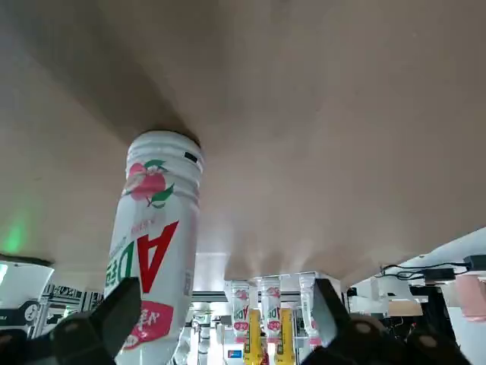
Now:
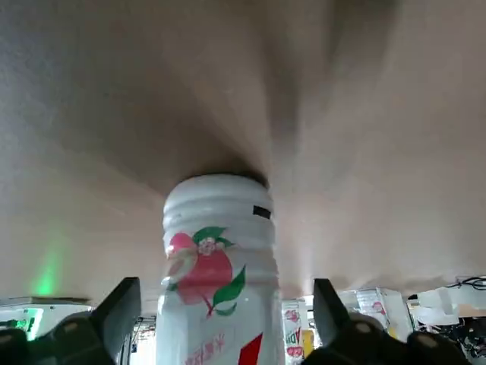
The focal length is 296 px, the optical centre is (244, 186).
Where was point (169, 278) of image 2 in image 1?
[126, 189]
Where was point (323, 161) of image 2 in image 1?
[231, 129]
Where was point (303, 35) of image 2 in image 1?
[202, 52]
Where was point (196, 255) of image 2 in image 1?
[144, 175]
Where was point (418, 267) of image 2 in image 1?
[340, 246]
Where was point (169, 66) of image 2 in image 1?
[136, 59]
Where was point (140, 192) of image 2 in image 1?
[113, 140]
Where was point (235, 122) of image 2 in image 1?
[173, 95]
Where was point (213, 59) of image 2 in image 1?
[158, 58]
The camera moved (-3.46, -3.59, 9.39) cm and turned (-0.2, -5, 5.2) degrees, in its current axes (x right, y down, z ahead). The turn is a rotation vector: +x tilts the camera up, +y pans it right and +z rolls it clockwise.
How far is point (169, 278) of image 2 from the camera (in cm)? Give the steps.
Same point in image 1: (126, 189)
Lens distortion: small
Corrected for the turn = (126, 189) rotated by (0.2, 5, -5.2) degrees = (156, 197)
Parallax in y = 197 - 278 = -81 px
Pixels from centre = 197 - 186 = 11 px
Depth = (focal length * move down - pixels from centre * move ahead) / parallax = (296 * (-3.59) - 11 * 9.39) / (-81) = (-1062.64 - 103.29) / (-81) = -1165.93 / (-81) = 14.4 cm
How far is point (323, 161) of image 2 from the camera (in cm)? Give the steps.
Same point in image 1: (231, 129)
Lens distortion: small
Corrected for the turn = (231, 129) rotated by (0.2, 5, -5.2) degrees = (252, 128)
Parallax in x = 252 - 323 = -71 px
Pixels from centre = 252 - 244 = 8 px
Depth = (focal length * move right - pixels from centre * move ahead) / parallax = (296 * (-3.46) - 8 * 9.39) / (-71) = (-1024.16 - 75.12) / (-71) = -1099.28 / (-71) = 15.5 cm
